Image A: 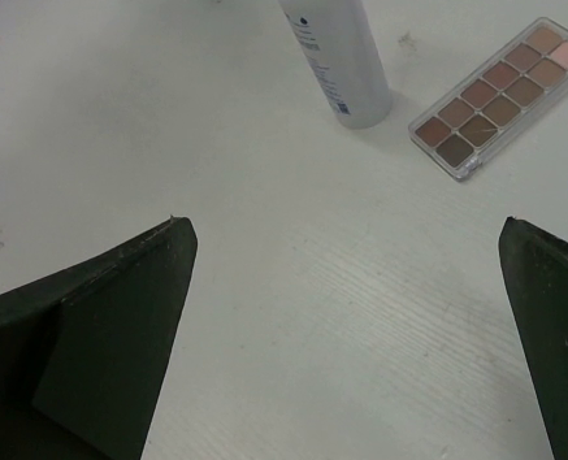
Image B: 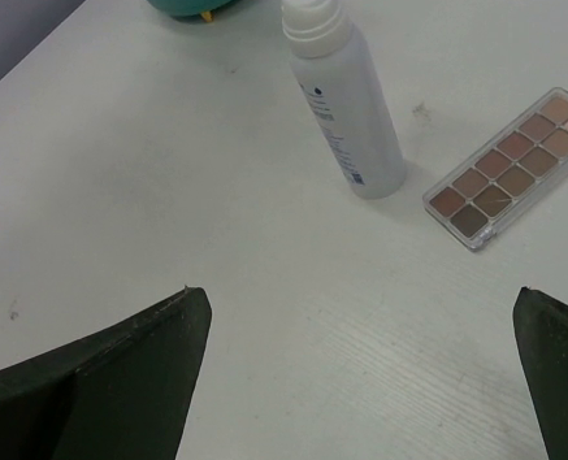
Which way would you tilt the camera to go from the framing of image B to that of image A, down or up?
down
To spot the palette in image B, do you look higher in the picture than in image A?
no
